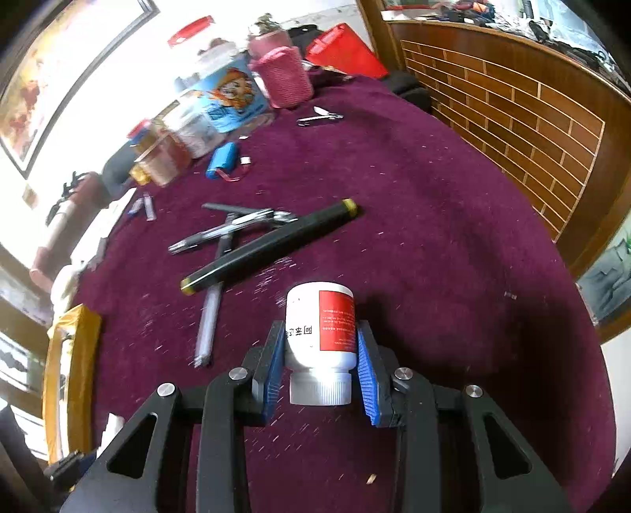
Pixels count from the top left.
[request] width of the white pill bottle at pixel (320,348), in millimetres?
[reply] 31 mm
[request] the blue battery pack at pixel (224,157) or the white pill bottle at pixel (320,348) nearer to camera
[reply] the white pill bottle
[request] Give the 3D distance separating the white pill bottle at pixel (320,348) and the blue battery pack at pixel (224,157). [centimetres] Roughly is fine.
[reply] 30 cm
